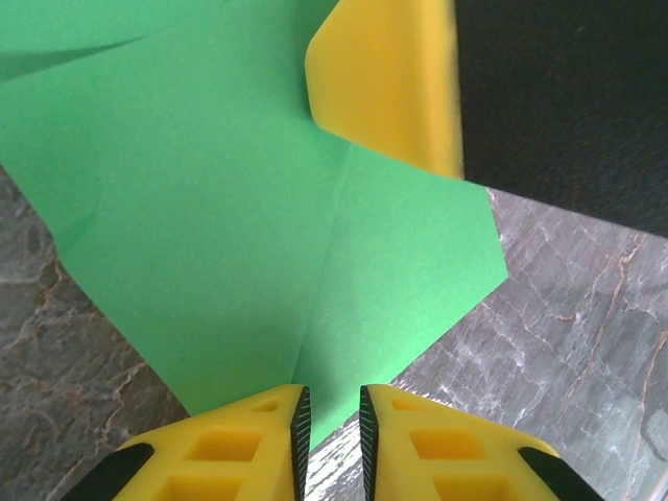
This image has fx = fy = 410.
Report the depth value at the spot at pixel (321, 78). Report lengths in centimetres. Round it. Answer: 8 centimetres
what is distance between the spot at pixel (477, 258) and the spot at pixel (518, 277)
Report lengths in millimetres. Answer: 22 millimetres
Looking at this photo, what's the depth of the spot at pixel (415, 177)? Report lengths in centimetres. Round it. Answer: 10 centimetres
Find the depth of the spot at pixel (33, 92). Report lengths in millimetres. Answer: 62 millimetres
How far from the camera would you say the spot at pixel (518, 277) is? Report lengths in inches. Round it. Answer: 5 inches
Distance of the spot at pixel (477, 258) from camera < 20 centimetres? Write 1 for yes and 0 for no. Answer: 1
